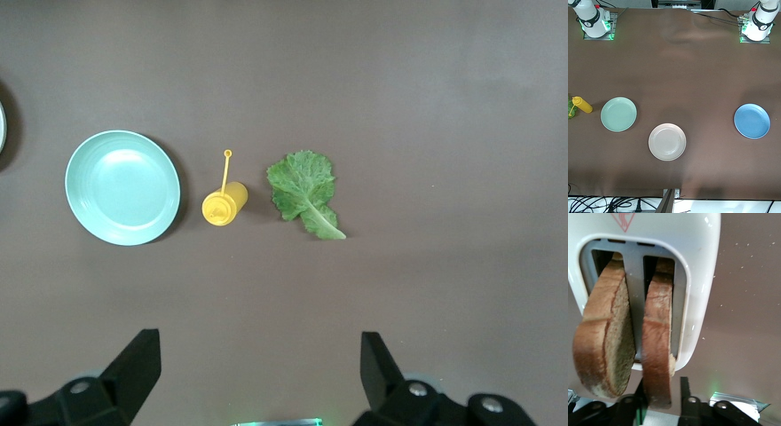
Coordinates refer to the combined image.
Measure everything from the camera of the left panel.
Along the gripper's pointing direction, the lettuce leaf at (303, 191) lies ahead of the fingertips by 0.434 m.
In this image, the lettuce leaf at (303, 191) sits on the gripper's right.
